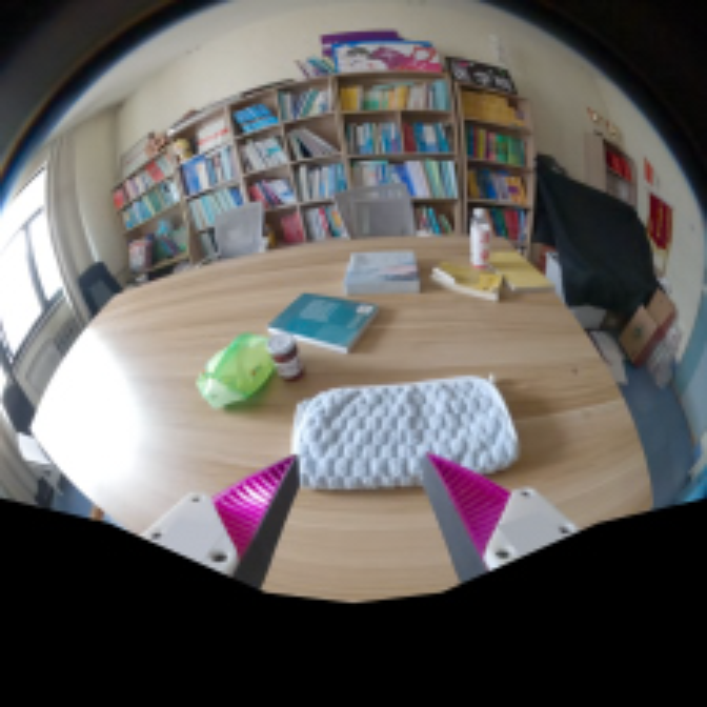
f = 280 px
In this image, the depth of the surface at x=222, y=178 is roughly 169.3 cm.
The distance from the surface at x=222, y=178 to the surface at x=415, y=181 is 150.2 cm.
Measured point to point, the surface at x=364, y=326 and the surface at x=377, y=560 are 48.9 cm apart.
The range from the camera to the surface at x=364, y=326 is 64.3 cm.
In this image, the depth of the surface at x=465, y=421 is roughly 40.3 cm.
